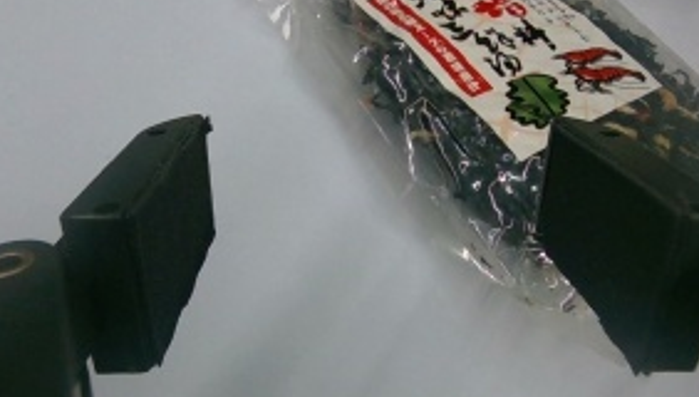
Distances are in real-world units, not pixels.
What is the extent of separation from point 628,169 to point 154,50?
0.728 feet

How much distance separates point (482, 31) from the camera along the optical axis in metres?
0.248

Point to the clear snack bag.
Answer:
(546, 90)

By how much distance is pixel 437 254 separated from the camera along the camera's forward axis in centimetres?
21.8

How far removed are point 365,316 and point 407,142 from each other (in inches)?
2.84

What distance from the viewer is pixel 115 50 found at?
0.245 metres

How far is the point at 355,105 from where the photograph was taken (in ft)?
0.818

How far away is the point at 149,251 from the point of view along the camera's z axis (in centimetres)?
7.8

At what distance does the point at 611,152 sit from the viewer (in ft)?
0.299

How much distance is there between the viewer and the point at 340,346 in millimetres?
194

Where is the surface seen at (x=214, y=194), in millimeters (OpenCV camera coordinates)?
(-55, -2, 216)

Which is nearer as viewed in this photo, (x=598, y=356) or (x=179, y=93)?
(x=598, y=356)

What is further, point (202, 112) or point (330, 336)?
point (202, 112)

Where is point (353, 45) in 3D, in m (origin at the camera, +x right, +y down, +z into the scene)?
(0.002, -0.070, 0.243)

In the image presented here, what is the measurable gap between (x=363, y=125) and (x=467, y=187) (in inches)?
2.36

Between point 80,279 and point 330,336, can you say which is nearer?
point 80,279

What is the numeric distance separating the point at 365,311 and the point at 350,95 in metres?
0.103

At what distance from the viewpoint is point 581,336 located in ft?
0.688
